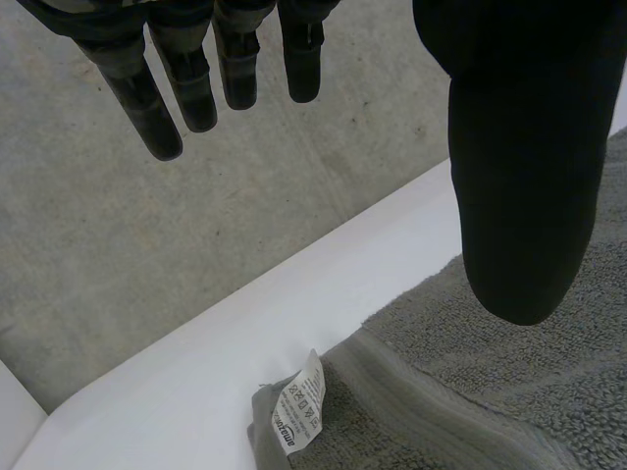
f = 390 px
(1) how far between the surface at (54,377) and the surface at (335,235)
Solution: 489 millimeters
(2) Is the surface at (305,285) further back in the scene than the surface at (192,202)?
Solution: no
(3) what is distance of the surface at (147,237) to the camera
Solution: 606 millimeters
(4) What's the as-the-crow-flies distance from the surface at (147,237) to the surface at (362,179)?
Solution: 381 millimeters
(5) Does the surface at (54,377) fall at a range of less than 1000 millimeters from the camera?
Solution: yes
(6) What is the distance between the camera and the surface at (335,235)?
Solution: 658 millimeters
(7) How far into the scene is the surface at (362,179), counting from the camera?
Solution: 708 millimeters
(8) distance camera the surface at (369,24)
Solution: 687 millimeters
